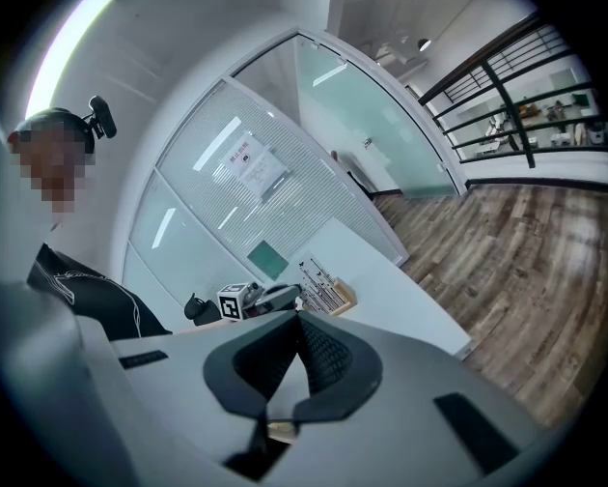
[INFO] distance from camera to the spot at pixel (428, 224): 123 cm.
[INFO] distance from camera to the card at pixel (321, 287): 30 cm.
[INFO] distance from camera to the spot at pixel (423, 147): 103 cm.
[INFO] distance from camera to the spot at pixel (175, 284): 133 cm.
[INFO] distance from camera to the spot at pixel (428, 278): 87 cm.
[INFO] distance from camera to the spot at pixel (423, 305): 17 cm.
